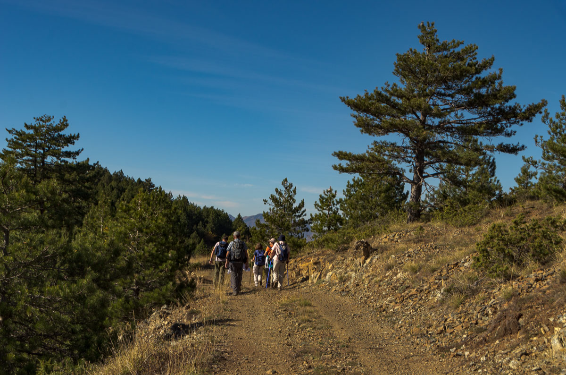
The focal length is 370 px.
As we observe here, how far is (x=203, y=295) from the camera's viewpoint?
1206 cm

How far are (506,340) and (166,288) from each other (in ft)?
32.8

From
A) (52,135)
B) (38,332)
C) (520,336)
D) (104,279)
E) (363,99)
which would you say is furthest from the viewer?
(52,135)

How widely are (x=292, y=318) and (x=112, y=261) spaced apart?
4.66 meters

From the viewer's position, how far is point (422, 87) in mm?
16531

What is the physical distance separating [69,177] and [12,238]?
21.7 meters

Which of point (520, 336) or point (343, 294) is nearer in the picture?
point (520, 336)

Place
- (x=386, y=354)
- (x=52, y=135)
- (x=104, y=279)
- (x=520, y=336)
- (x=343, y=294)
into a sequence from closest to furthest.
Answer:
1. (x=520, y=336)
2. (x=386, y=354)
3. (x=104, y=279)
4. (x=343, y=294)
5. (x=52, y=135)

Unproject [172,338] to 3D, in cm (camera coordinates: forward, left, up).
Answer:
(628, 189, -259)

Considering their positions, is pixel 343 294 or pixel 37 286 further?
pixel 343 294

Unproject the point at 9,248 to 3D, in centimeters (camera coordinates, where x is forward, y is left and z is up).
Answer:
(698, 522, -116)

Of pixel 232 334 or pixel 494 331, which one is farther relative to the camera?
pixel 232 334

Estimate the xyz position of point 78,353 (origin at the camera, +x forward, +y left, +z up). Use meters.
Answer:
(7.46, 4.17, -3.38)

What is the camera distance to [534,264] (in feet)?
22.7

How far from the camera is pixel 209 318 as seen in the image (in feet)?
25.7

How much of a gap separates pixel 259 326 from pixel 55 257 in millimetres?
4467

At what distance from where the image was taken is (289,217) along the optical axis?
26047 millimetres

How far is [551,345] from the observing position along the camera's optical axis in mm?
4402

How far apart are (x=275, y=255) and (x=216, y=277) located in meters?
2.37

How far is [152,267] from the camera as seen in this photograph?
12.5m

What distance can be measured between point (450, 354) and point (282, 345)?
2.64 m

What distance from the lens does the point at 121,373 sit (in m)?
4.89

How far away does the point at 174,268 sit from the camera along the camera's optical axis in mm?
13047
